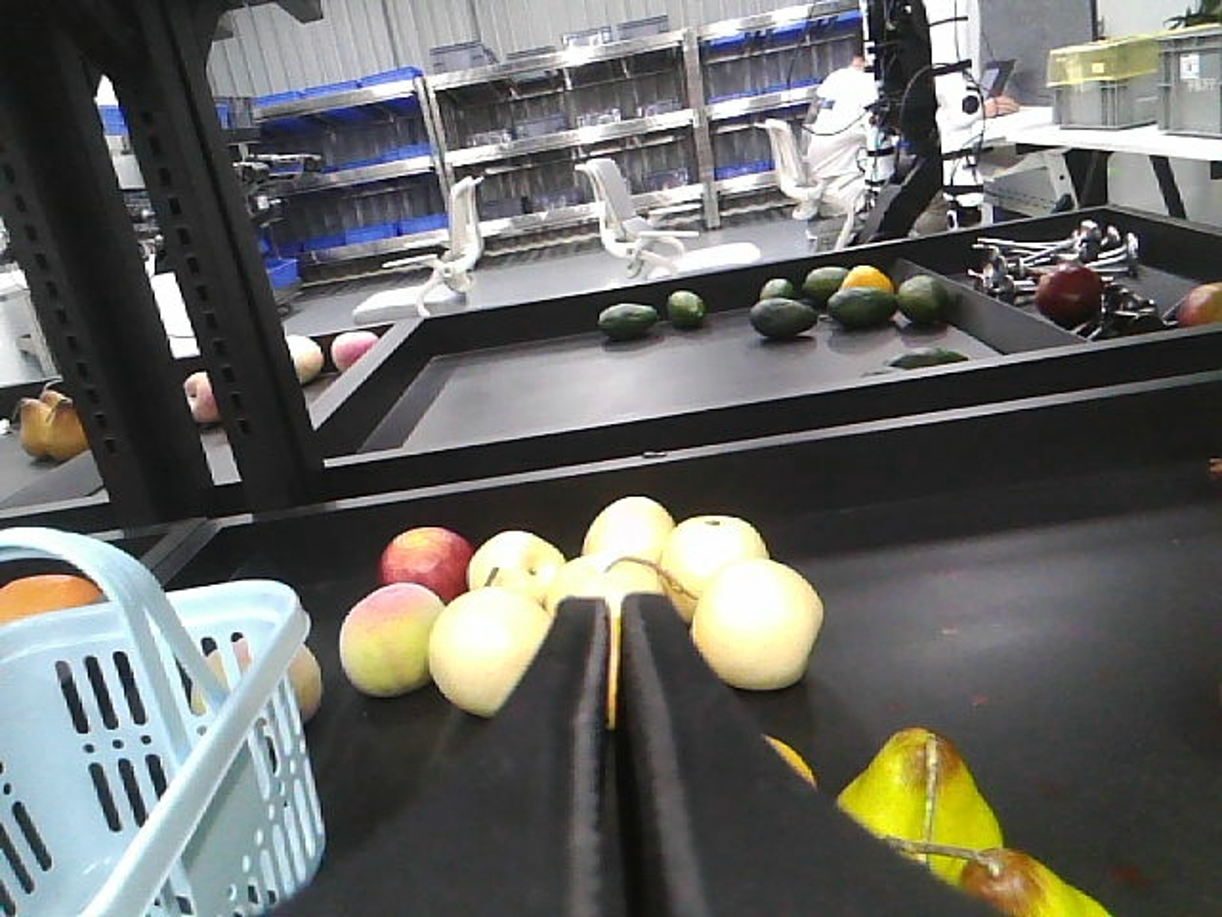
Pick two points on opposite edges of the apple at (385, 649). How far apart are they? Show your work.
Real size ~ 7.9 cm
Endpoints: (377, 697), (398, 584)
Size in pixels = sqrt((398 - 377)**2 + (697 - 584)**2) = 115 px
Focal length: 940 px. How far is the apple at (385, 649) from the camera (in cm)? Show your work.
Distance = focal length * real size / size in pixels = 940 * 7.9 / 115 = 64.6 cm
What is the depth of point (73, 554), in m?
0.353
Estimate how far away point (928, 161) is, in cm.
240.2
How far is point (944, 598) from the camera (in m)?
0.666
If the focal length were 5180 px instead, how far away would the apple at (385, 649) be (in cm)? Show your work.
Distance = focal length * real size / size in pixels = 5180 * 7.9 / 115 = 355.8 cm
